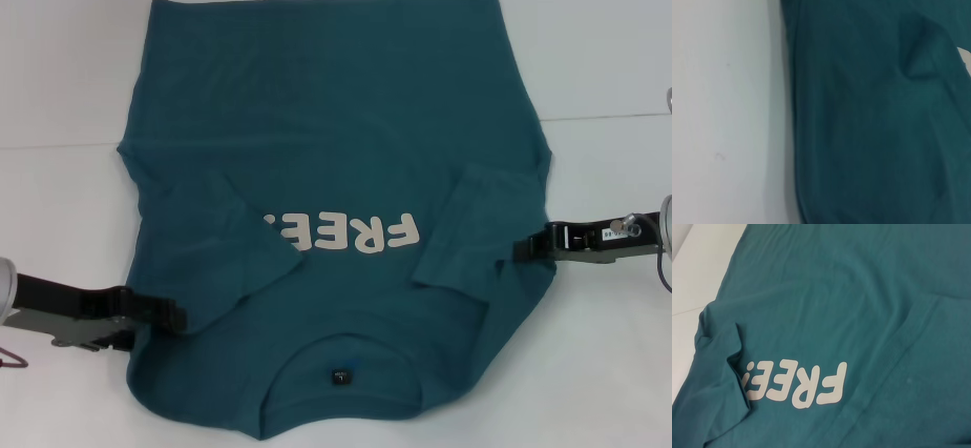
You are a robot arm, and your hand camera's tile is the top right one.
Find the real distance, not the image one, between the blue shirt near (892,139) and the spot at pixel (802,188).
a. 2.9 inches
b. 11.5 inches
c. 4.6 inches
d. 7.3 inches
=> a
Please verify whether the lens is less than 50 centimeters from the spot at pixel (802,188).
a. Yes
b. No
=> a
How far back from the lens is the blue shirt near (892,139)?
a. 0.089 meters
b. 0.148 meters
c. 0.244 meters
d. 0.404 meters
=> c
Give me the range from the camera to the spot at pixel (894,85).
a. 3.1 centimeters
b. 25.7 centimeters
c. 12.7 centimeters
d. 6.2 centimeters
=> b
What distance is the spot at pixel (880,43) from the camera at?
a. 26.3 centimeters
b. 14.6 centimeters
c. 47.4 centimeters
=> a
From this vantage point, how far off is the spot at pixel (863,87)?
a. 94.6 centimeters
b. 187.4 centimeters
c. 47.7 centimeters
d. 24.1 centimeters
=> d
